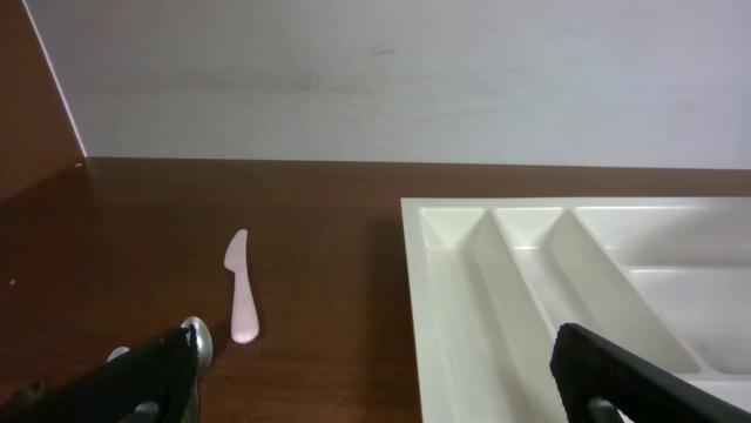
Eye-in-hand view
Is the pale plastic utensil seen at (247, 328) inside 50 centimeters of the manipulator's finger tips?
Yes.
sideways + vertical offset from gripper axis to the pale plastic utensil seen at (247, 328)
Left: 10.5 centimeters / down: 14.7 centimeters.
